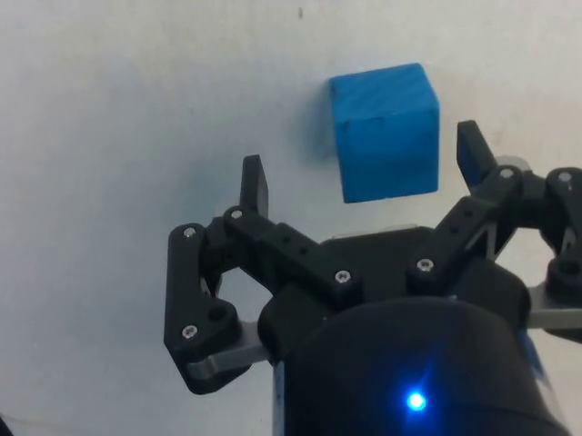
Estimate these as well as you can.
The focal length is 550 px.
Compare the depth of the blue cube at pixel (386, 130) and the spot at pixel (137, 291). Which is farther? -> spot at pixel (137, 291)
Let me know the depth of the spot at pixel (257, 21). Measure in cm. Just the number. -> 28.2
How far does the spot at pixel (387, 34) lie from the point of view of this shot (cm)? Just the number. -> 28.5
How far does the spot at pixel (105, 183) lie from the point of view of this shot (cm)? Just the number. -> 34.5
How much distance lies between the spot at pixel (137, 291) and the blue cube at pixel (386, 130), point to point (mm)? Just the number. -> 234
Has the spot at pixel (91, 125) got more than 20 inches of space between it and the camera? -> No
